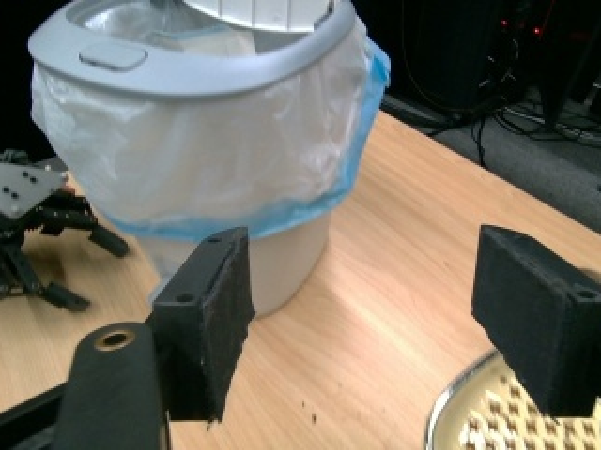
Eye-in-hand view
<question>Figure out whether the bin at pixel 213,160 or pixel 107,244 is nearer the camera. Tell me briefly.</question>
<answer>The bin at pixel 213,160 is closer.</answer>
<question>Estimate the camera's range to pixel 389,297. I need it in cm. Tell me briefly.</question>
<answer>41.3 cm, roughly.</answer>
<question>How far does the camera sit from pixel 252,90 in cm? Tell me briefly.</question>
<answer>The camera is 22.3 cm from pixel 252,90.</answer>
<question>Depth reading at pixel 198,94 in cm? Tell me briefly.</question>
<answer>Approximately 21.5 cm.</answer>
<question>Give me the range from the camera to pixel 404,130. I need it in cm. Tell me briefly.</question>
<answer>I'd say 63.0 cm.</answer>
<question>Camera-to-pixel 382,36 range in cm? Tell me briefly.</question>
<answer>Roughly 170.6 cm.</answer>
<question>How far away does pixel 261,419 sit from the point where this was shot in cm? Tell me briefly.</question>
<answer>Approximately 33.4 cm.</answer>
